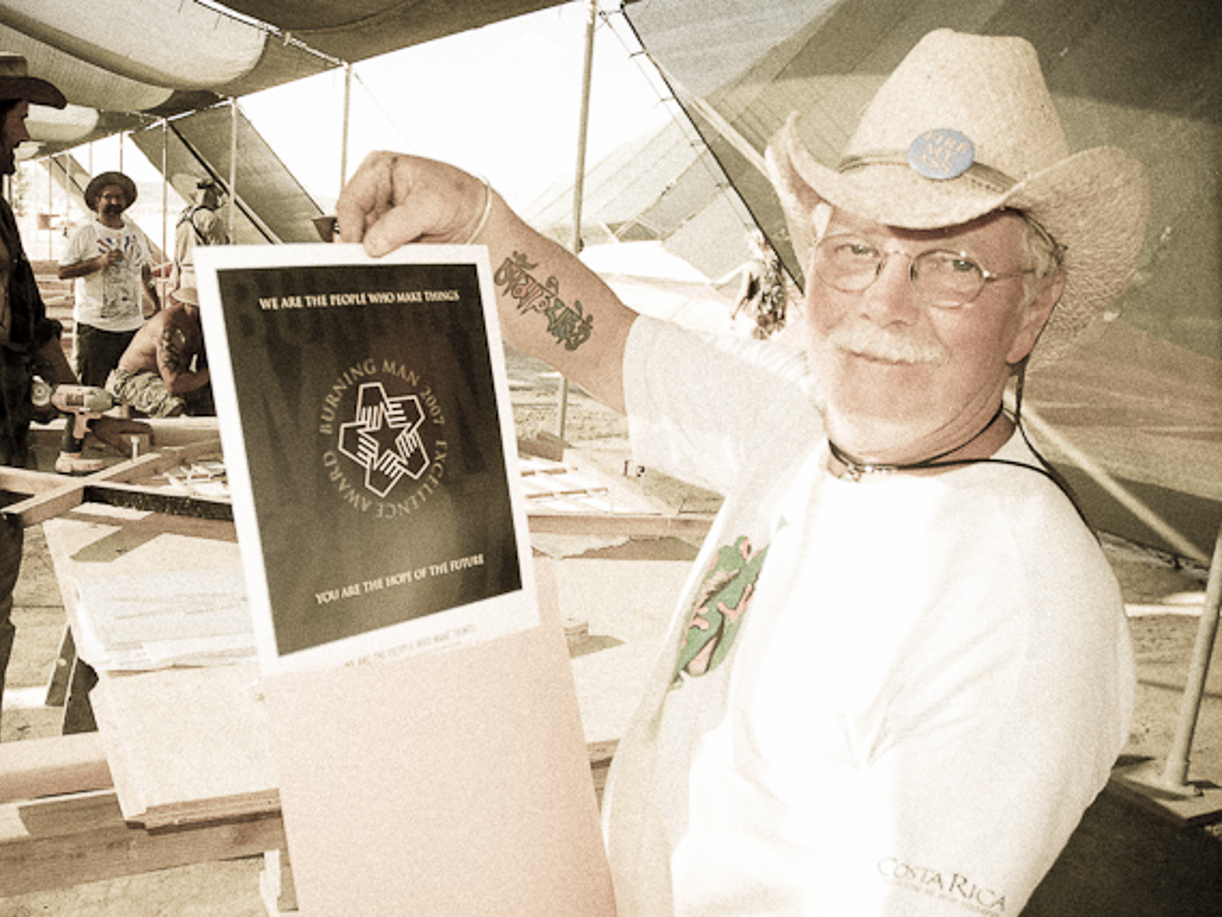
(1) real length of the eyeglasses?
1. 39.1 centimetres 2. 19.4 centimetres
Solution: 2
